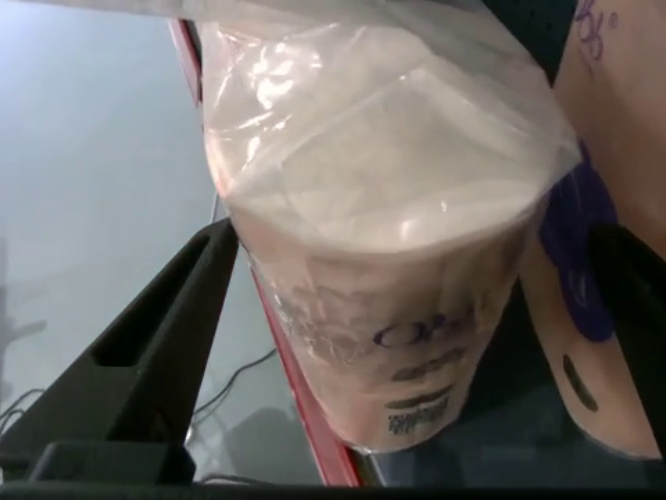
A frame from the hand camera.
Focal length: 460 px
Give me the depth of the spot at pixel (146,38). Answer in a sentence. The spot at pixel (146,38) sits 195.4 centimetres from the camera.
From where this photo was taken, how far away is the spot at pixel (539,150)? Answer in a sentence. The distance between the lens and the spot at pixel (539,150) is 8.1 centimetres.
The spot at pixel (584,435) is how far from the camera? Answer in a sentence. The spot at pixel (584,435) sits 21.5 centimetres from the camera.
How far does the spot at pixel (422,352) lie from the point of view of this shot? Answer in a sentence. The estimated depth of the spot at pixel (422,352) from the camera is 11.1 centimetres.
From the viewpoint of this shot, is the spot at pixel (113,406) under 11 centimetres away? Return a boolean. True
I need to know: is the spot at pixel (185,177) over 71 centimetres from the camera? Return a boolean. True
